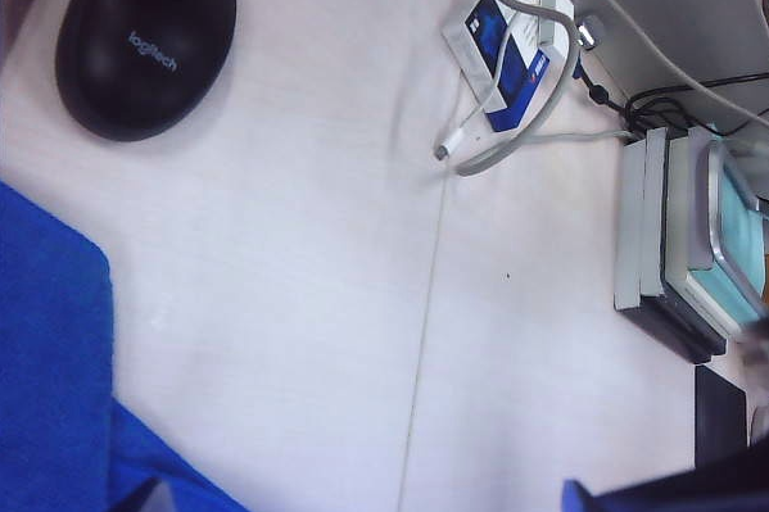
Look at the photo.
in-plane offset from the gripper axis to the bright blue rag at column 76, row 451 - 5 in left; 3 in down.
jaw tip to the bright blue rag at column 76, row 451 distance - 7 in.
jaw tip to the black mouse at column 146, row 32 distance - 8 in.
